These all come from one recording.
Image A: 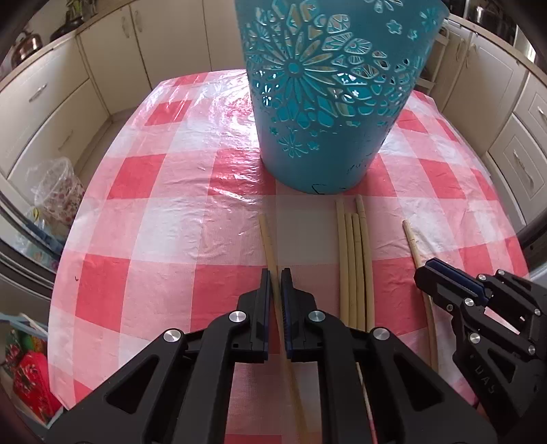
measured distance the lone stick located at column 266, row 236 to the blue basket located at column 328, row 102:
94 mm
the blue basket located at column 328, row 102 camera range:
90 mm
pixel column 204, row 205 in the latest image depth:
157 mm
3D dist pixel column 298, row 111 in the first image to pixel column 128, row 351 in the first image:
184 mm
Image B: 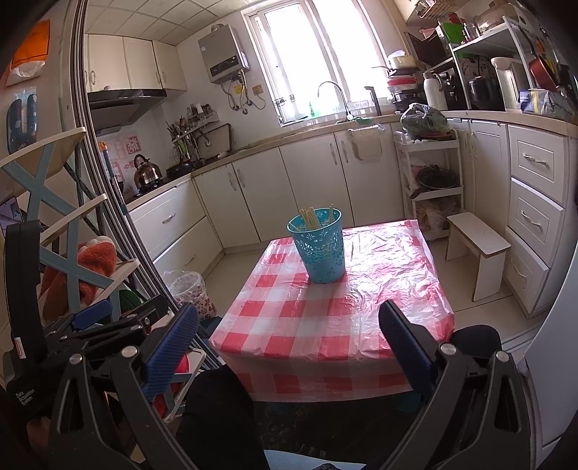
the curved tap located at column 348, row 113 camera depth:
1503 mm
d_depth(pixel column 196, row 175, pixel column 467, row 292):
805 mm
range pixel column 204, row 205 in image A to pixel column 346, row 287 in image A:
118 mm
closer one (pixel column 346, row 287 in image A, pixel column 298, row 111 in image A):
pixel column 298, row 111 in image A
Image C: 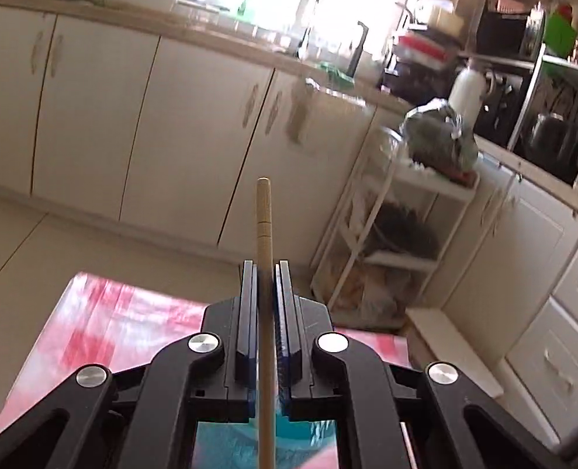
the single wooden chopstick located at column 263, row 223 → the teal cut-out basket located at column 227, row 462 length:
212 mm
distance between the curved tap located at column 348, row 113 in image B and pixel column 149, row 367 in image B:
1865 mm
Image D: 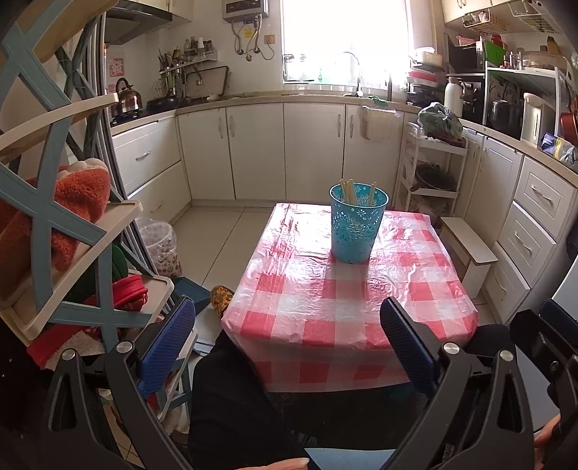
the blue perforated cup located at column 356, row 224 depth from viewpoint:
464 mm
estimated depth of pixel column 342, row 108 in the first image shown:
91 mm
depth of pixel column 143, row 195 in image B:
1127 mm
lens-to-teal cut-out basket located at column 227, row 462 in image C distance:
239 mm
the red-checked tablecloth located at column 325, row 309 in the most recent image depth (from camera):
423 mm
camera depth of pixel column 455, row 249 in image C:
1181 mm
